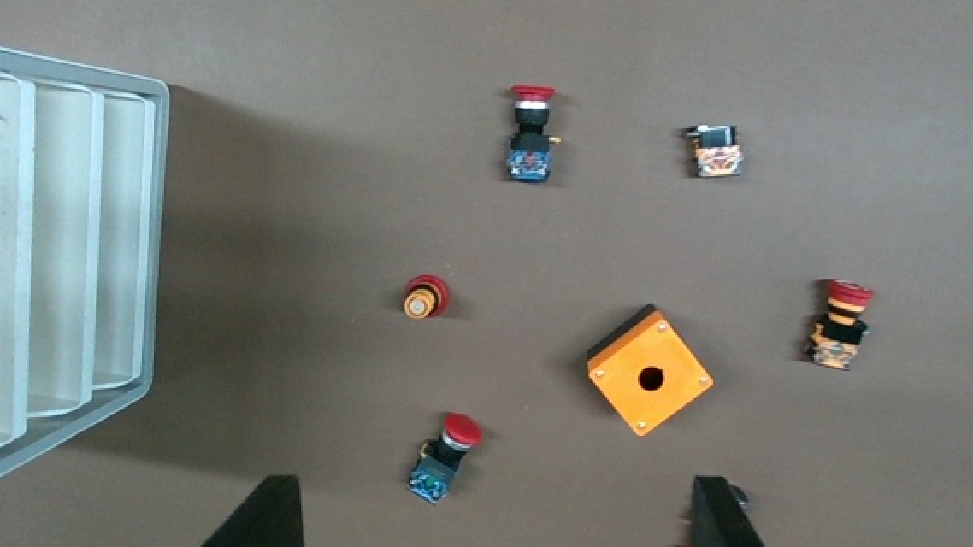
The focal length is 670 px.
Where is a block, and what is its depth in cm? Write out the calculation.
Position in the image: (643, 368)
Opposite edges: (608, 400), (684, 342)
Apparent size = √((684 - 608)² + (400 - 342)²) = 96 px
Real size ≈ 7.9 cm
Distance = focal length · real size / apparent size = 670 · 7.9 / 96 = 55.1 cm
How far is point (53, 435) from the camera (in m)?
0.486
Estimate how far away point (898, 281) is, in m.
0.594
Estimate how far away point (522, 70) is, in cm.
56.4
